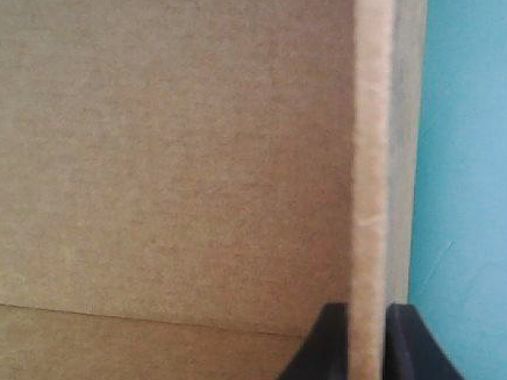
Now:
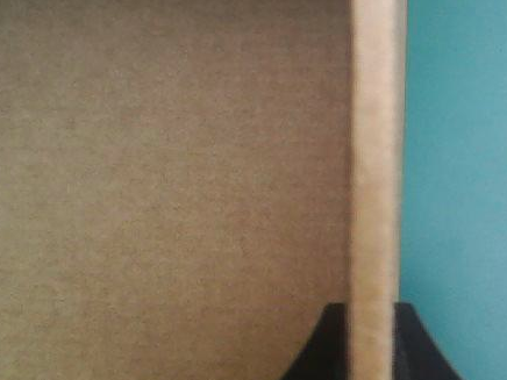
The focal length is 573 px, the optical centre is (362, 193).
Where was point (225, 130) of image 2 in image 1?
out of view
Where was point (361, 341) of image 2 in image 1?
moved
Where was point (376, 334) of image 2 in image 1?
moved
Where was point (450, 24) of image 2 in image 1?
out of view
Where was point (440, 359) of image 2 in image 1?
on the gripper
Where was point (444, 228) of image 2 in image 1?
[466, 17]
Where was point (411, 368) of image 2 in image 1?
on the gripper
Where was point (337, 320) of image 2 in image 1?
on the gripper
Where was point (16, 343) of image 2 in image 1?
out of view
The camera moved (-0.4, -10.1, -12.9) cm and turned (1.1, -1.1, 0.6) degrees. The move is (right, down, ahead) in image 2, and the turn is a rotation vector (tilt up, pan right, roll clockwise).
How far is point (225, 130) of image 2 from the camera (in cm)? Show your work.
Same point in image 1: out of view, so can't triangulate
Estimated depth ≈ 16.8 cm
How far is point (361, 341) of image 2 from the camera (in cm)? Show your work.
Same point in image 1: it moved, so can't triangulate
Estimated depth ≈ 8.2 cm
